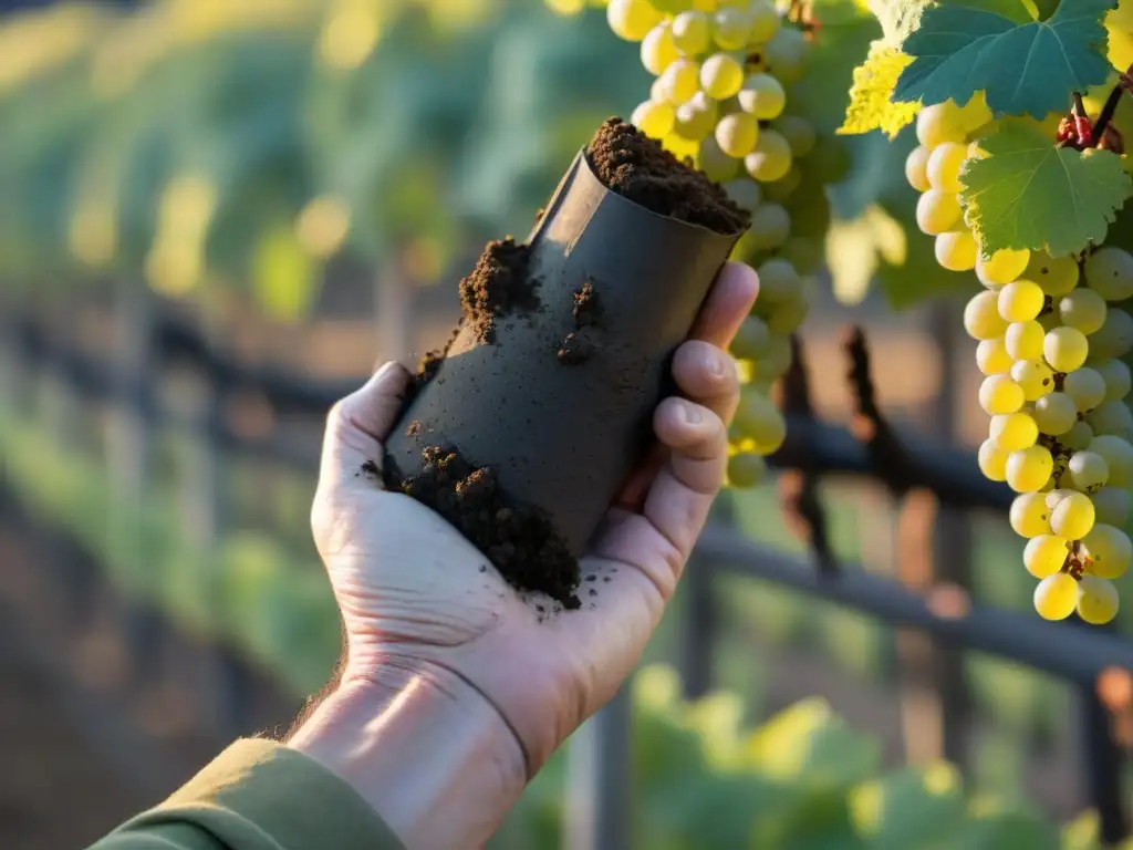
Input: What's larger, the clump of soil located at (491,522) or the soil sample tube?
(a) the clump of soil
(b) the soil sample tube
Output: b
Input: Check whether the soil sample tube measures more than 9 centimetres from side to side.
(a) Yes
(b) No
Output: b
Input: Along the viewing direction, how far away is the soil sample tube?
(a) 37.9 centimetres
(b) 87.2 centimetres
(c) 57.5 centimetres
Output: c
